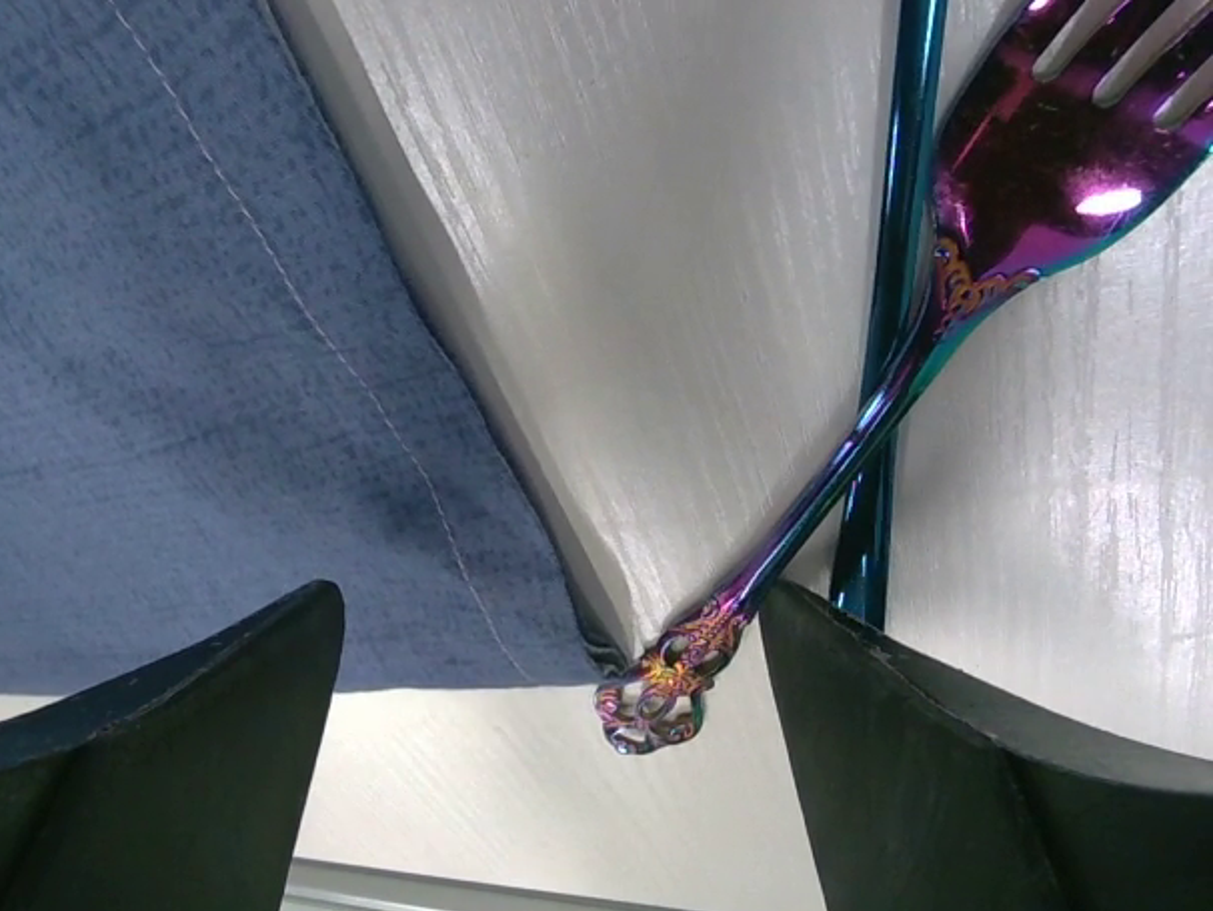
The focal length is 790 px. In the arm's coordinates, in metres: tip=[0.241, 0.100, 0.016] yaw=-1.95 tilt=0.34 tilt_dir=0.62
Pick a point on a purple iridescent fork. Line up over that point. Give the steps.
Purple iridescent fork: pixel (1045, 175)
Spot straight below the gripper: (561, 573)
Offset right in the image ≈ 0.058 m
Offset up in the image ≈ 0.082 m
Image right, in the arm's axes = (cos(yaw), sin(yaw)) = (cos(-1.95), sin(-1.95)) = (-0.370, -0.929)
Image up, in the arm's axes = (-sin(yaw), cos(yaw)) = (0.929, -0.370)
Move = offset right · image right + offset up · image up = 0.058 · (-0.370, -0.929) + 0.082 · (0.929, -0.370) = (0.055, -0.084) m
Goal = tip + move = (0.241, 0.100) + (0.055, -0.084) = (0.296, 0.016) m
Length of the move = √(0.055² + (-0.084)²) = 0.100 m
Lined up before the move (within 0.02 m)? 0.100 ≥ 0.02, so no
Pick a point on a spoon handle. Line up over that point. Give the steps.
Spoon handle: pixel (859, 575)
Spot straight below the gripper: (561, 573)
Offset right in the image ≈ 0.054 m
Offset up in the image ≈ 0.012 m
Image right, in the arm's axes = (cos(yaw), sin(yaw)) = (cos(-1.95), sin(-1.95)) = (-0.370, -0.929)
Image up, in the arm's axes = (-sin(yaw), cos(yaw)) = (0.929, -0.370)
Move = offset right · image right + offset up · image up = 0.054 · (-0.370, -0.929) + 0.012 · (0.929, -0.370) = (-0.009, -0.055) m
Goal = tip + move = (0.241, 0.100) + (-0.009, -0.055) = (0.232, 0.045) m
Length of the move = √((-0.009)² + (-0.055)²) = 0.056 m
Lined up before the move (within 0.02 m)? 0.056 ≥ 0.02, so no
